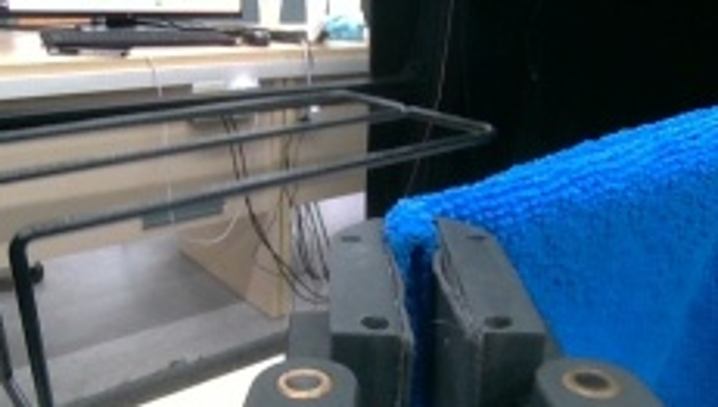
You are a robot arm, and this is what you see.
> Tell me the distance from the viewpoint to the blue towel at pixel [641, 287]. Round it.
Depth: 15 centimetres.
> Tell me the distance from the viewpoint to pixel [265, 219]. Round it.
Depth: 177 centimetres.
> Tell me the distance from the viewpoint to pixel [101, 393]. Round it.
Depth: 151 centimetres.
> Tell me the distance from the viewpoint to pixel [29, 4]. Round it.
Depth: 158 centimetres.
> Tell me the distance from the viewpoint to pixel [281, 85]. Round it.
Depth: 165 centimetres.
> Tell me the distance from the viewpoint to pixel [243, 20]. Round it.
Depth: 196 centimetres.
